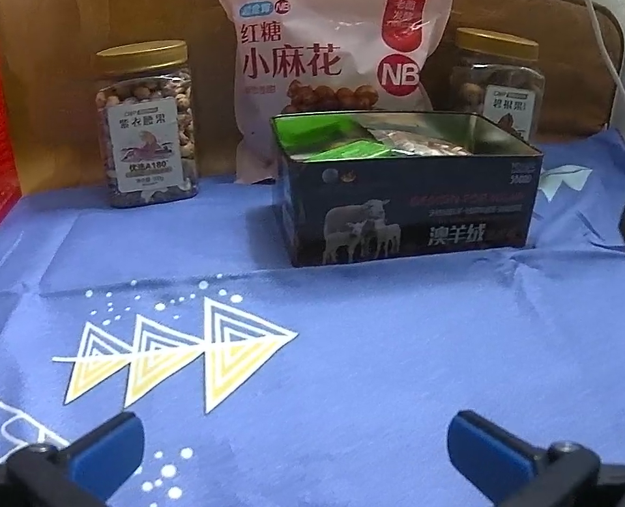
Q1. How far from the camera would you say the spot at column 606, row 138 is? [cm] Don't use digits.
A1. fifty-seven centimetres

Q2. What depth would a depth sensor at the camera report for the spot at column 341, row 168? [cm] Don't use digits.
A2. thirty-three centimetres

Q3. What is the depth value of the spot at column 369, row 270? [cm] Don't use digits.
A3. thirty-four centimetres

Q4. What's the camera depth reading for the spot at column 132, row 452? [cm] Don't use digits.
A4. twelve centimetres

Q5. What's the distance from my viewpoint to the spot at column 386, row 389? [cm] Don't use digits.
A5. twenty-six centimetres

